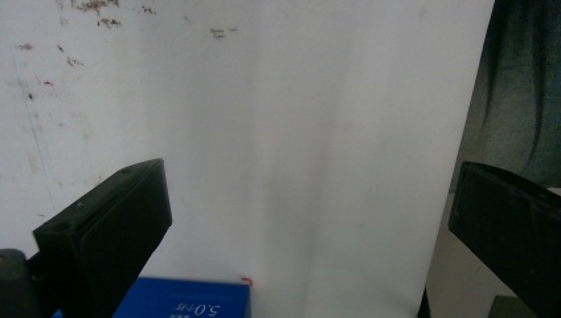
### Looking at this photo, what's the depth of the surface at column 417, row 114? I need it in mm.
186 mm

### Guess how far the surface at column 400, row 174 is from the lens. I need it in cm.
20.0 cm

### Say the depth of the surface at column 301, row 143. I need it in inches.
7.7 in

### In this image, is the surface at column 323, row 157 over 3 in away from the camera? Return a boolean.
True

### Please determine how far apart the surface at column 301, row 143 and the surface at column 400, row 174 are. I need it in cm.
7.3 cm

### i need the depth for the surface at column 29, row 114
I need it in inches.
7.8 in

